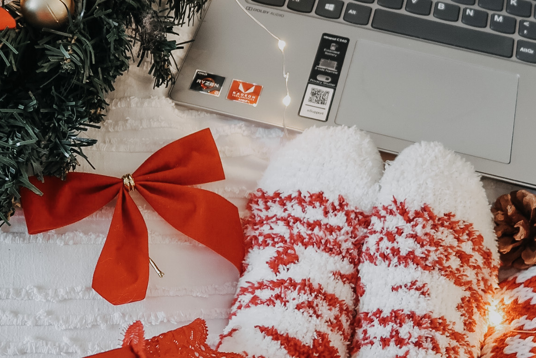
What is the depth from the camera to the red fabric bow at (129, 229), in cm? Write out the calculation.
Edges: (28, 229), (225, 174)
Real size parallel to the image plane ≈ 15.9 cm
Size in pixels = √((225 − 28)² + (229 − 174)²) = 205 px
Focal length ≈ 670 px
Depth = focal length × real size ÷ size in pixels = 670 × 15.9 ÷ 205 = 52.0 cm
